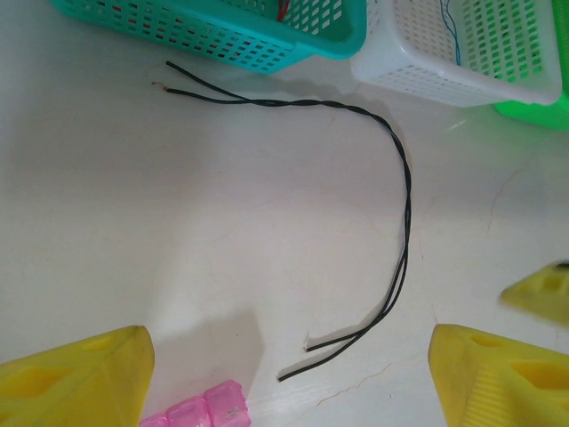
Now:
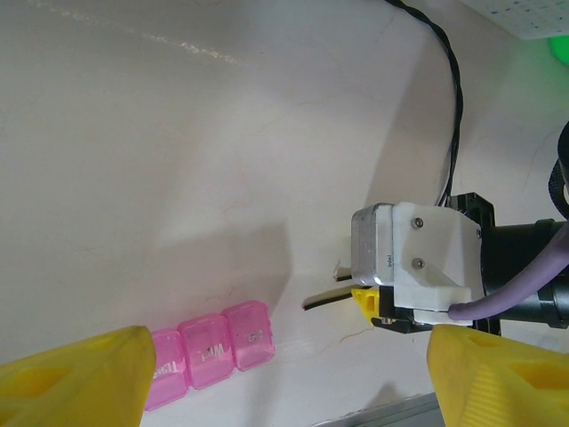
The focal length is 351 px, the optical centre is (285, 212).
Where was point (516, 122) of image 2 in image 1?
[470, 178]
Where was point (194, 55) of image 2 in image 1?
[165, 186]
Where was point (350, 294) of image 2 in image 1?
[322, 361]
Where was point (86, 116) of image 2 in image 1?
[83, 250]
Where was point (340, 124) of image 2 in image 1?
[295, 216]
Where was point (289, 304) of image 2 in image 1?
[264, 379]
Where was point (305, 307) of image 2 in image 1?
[280, 379]
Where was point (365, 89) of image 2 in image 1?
[316, 181]
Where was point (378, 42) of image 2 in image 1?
[323, 139]
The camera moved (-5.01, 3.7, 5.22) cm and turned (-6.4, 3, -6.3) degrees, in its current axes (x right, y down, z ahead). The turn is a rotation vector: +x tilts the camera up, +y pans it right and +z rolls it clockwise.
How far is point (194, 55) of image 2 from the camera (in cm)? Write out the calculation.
In image 1: (165, 186)
Lens distortion: small
Corrected for the turn = (165, 186) rotated by (6.4, -3, 6.3) degrees = (148, 131)
Parallax in y = 131 - 55 = 76 px
Pixels from centre = 131 - 212 = -81 px
Depth = (focal length · move down - pixels from centre · move ahead) / parallax = (351 · 3.7 - (-81) · 5.22) / 76 = (1298.7 - (-422.82)) / 76 = 1721.52 / 76 = 22.7 cm
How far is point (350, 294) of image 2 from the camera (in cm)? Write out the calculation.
In image 1: (322, 361)
Lens distortion: small
Corrected for the turn = (322, 361) rotated by (6.4, -3, 6.3) degrees = (289, 318)
Parallax in x = 289 - 350 = -61 px
Pixels from centre = 289 - 285 = 4 px
Depth = (focal length · move right - pixels from centre · move ahead) / parallax = (351 · (-5.01) - 4 · 5.22) / (-61) = (-1758.51 - 20.88) / (-61) = -1779.39 / (-61) = 29.2 cm
